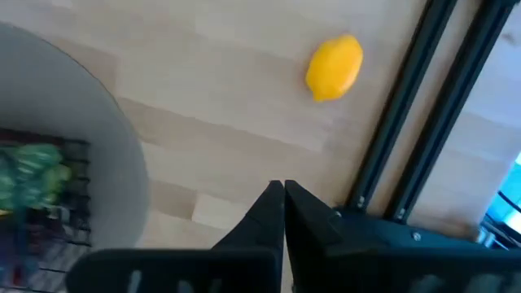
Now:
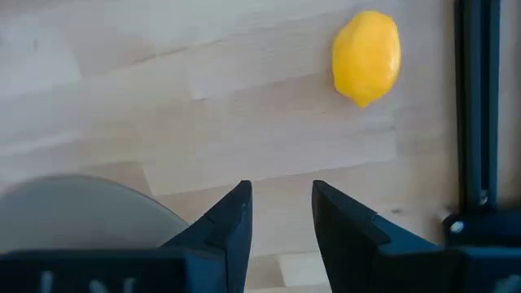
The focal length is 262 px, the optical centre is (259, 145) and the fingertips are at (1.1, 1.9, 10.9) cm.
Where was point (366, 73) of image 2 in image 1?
[329, 77]
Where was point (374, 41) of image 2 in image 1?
[343, 58]
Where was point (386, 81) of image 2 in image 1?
[340, 89]
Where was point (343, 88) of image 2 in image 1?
[310, 80]
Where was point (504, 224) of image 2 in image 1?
[368, 225]
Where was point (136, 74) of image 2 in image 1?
out of view
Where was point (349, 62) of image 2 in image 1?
[322, 64]
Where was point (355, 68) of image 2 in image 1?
[324, 70]
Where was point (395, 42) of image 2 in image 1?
[356, 66]
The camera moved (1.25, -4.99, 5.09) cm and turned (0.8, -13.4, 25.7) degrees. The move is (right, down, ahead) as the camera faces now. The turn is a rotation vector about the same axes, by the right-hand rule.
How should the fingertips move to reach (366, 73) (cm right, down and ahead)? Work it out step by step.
In image 1: (329, 77)
Lens distortion: small
Corrected for the turn = (329, 77) rotated by (-0.8, 13.4, -25.7) degrees = (357, 36)
Parallax in y = 36 - 73 = -37 px
Pixels from centre = 36 - 145 = -109 px
Depth = (focal length * move down - pixels from centre * move ahead) / parallax = (262 * (-4.99) - (-109) * 5.09) / (-37) = (-1307.38 - (-554.81)) / (-37) = -752.57 / (-37) = 20.3 cm
Right of the camera: about 8.5 cm
Down from the camera: about -5.7 cm
Offset = (right, down, depth) - fingertips = (8.5, -5.7, 20.3) - (1.1, 1.9, 10.9) = (7.4, -7.6, 9.4) cm
Between the fingers? no
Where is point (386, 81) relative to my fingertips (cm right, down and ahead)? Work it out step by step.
In image 1: (340, 89)
Lens distortion: small
Corrected for the turn = (340, 89) rotated by (-0.8, 13.4, -25.7) degrees = (375, 41)
Parallax in y = 41 - 81 = -40 px
Pixels from centre = 41 - 145 = -104 px
Depth = (focal length * move down - pixels from centre * move ahead) / parallax = (262 * (-4.99) - (-104) * 5.09) / (-40) = (-1307.38 - (-529.36)) / (-40) = -778.02 / (-40) = 19.5 cm
Right of the camera: about 9.6 cm
Down from the camera: about -4.8 cm
Offset = (right, down, depth) - fingertips = (9.6, -4.8, 19.5) - (1.1, 1.9, 10.9) = (8.5, -6.7, 8.6) cm
Between the fingers? no
